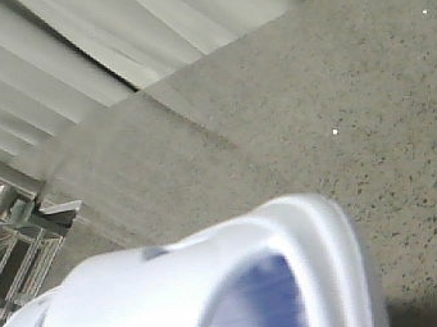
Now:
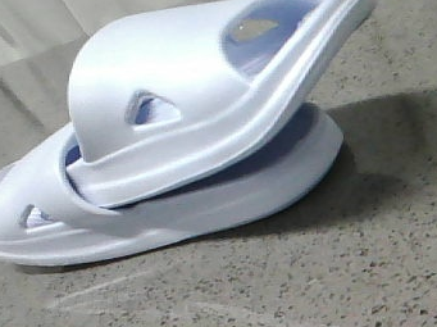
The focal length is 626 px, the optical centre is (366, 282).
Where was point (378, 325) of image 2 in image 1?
out of view
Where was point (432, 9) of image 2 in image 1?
out of view
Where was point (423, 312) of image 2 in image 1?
out of view
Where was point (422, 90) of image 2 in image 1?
out of view
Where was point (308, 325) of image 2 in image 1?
out of view
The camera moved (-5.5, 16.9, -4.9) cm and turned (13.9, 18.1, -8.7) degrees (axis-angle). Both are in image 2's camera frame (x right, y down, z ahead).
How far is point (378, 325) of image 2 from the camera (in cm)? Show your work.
Match in image 1: out of view, so can't triangulate
Estimated depth ≈ 22.8 cm
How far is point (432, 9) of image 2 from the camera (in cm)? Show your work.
Match in image 1: out of view, so can't triangulate
Estimated depth ≈ 39.5 cm
